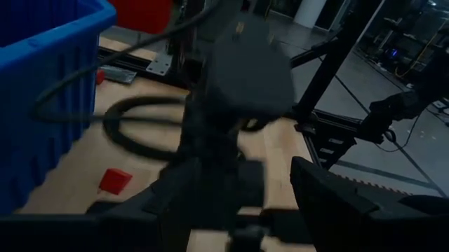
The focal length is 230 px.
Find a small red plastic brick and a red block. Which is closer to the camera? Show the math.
Small red plastic brick: at (100, 80), depth ≈ 51.6 cm
Red block: at (116, 178), depth ≈ 32.7 cm
Comparison: 32.7 < 51.6
Closer: red block
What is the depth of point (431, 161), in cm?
244.5
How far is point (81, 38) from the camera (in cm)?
24.5
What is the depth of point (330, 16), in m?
5.273
